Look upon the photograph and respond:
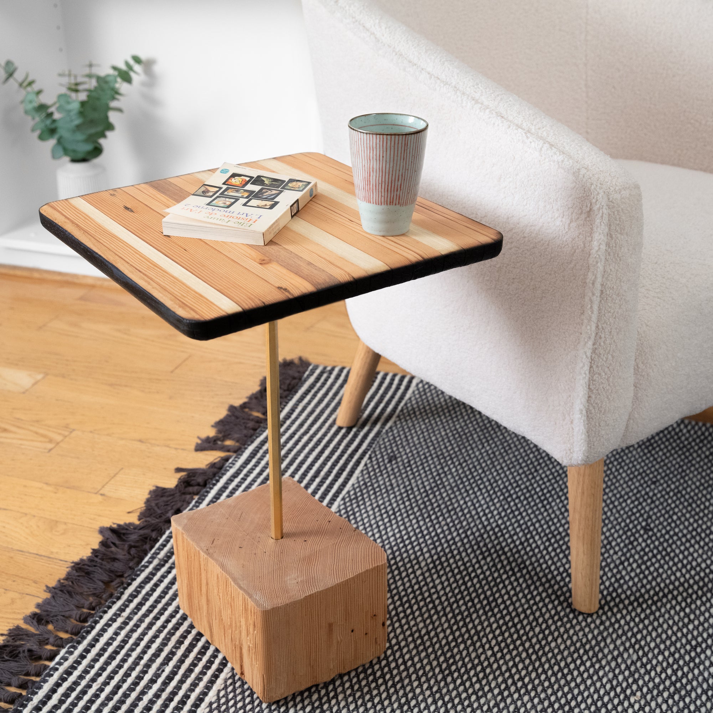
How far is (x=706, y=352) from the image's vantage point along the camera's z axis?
3.28ft

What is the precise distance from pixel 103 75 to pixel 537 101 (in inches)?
41.9

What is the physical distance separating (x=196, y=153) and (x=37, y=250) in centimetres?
42

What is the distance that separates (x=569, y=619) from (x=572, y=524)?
12cm

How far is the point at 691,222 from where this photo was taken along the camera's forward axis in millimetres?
1103

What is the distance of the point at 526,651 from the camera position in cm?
99

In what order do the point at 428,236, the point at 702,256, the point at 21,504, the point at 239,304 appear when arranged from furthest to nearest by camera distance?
the point at 21,504
the point at 702,256
the point at 428,236
the point at 239,304

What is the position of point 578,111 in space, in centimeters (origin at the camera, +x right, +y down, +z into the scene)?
(36, -40, 138)

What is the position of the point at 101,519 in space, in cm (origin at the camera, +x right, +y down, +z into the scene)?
(-36, 23, 119)

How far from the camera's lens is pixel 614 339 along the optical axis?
0.89 metres

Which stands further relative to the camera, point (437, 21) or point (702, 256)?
point (437, 21)

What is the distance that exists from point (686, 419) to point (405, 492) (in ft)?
1.72

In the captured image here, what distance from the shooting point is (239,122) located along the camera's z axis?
1.91 m

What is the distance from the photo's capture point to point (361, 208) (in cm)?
82

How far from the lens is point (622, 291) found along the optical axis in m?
0.87

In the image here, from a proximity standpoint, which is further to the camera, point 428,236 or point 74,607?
point 74,607

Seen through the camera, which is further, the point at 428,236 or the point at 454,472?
the point at 454,472

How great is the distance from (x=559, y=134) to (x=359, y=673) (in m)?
0.62

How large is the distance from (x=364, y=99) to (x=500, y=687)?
0.70 meters

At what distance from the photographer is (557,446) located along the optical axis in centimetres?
96

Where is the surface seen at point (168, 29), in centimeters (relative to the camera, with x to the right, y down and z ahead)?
(-42, -72, 188)

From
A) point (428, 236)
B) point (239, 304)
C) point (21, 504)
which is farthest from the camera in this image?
point (21, 504)

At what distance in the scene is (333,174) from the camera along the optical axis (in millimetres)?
998
